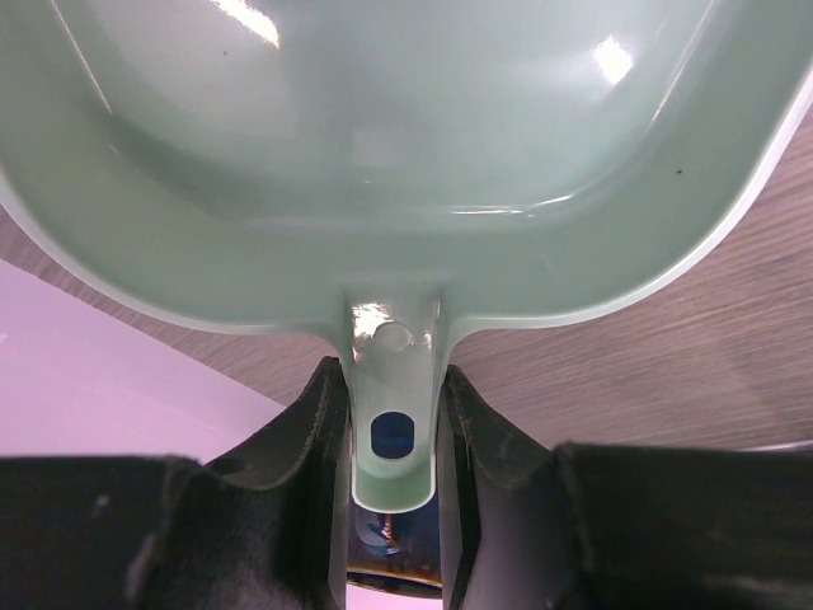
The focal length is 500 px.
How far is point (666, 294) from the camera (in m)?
0.165
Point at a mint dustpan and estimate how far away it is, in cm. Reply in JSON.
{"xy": [394, 178], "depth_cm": 12.4}
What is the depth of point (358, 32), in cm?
10.7
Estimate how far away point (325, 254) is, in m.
0.122
